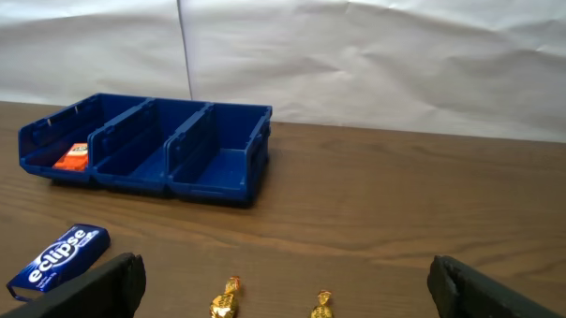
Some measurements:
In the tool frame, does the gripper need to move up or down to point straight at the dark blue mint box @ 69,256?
down
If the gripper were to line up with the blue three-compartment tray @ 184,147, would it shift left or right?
left
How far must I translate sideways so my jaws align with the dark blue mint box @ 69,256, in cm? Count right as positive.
-20.5
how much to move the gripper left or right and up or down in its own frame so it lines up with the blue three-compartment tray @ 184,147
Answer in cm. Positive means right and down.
-14.0, 9.3
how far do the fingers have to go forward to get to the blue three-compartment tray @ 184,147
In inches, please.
10.9
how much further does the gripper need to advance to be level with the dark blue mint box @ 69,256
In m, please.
0.128
